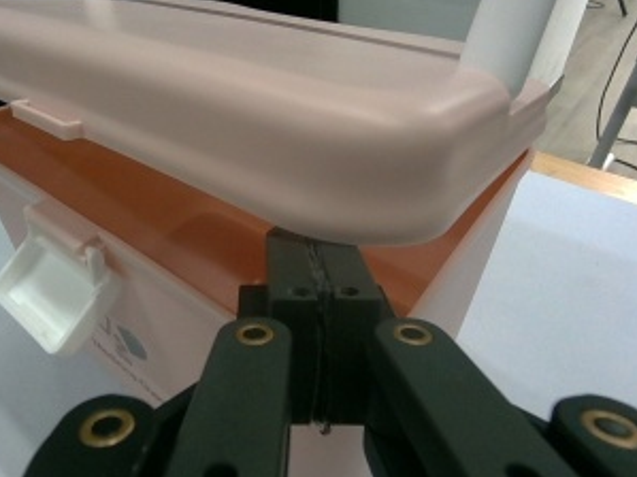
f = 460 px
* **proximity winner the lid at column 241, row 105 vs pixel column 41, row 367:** the lid at column 241, row 105
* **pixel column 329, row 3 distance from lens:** 174.1 centimeters
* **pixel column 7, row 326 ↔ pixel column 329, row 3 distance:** 176.8 centimeters
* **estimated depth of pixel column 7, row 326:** 26.1 centimeters
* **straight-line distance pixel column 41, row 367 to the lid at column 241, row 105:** 23.5 centimeters
